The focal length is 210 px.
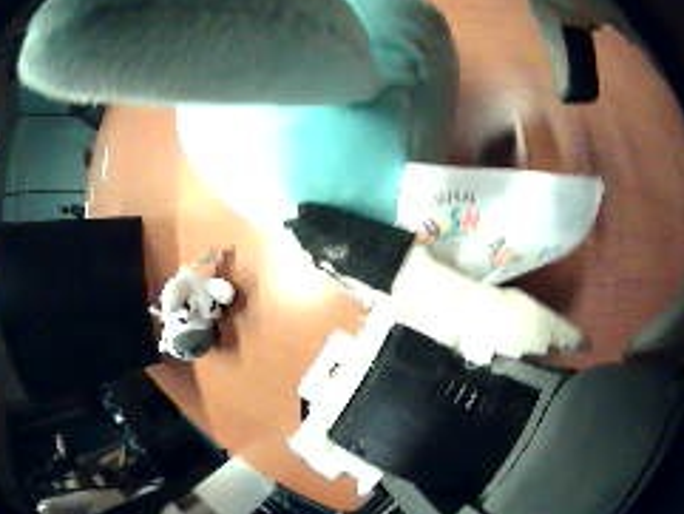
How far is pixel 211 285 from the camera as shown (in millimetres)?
154

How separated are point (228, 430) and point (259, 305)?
0.715 feet

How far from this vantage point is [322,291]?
13.5cm

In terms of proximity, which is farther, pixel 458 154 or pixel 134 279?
pixel 134 279

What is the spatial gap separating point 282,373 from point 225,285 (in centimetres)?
8.6

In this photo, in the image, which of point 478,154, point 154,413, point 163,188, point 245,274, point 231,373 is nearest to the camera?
point 478,154

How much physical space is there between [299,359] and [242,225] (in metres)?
0.114

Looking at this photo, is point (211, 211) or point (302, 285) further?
point (211, 211)

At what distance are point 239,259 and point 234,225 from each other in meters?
0.029

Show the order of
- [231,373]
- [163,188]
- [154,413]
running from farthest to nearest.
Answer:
1. [154,413]
2. [163,188]
3. [231,373]

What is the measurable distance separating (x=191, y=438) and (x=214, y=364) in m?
0.562

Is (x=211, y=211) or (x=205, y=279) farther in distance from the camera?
(x=211, y=211)

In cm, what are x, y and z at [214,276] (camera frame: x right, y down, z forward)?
(-12.1, 1.9, 18.1)

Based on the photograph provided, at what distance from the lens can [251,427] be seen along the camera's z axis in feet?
0.604

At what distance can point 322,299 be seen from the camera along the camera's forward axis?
13.6cm

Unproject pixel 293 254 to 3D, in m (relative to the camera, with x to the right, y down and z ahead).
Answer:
(-0.033, -0.002, 0.143)

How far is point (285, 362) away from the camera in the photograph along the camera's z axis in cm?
15.3

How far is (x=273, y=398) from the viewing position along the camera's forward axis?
162 mm

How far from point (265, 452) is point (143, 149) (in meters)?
0.528

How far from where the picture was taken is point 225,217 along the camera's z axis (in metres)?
0.169

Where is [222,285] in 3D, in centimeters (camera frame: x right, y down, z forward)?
(-9.6, 2.3, 15.6)

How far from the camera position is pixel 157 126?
239 mm

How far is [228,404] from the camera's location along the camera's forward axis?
197mm
